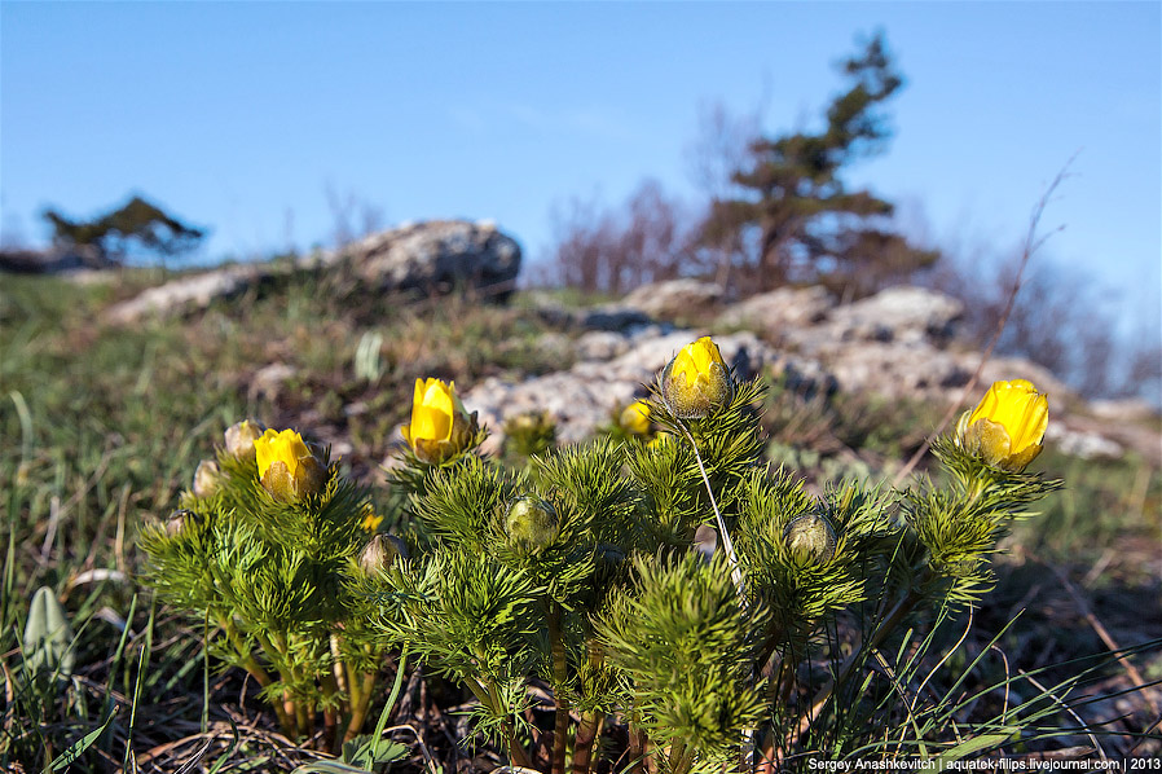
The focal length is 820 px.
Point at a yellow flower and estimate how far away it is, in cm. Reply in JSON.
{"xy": [1006, 425], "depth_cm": 38.4}
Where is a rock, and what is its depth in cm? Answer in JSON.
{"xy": [366, 263], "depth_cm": 195.5}
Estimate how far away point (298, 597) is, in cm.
41.4
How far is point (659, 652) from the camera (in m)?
0.33
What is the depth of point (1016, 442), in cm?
38.2
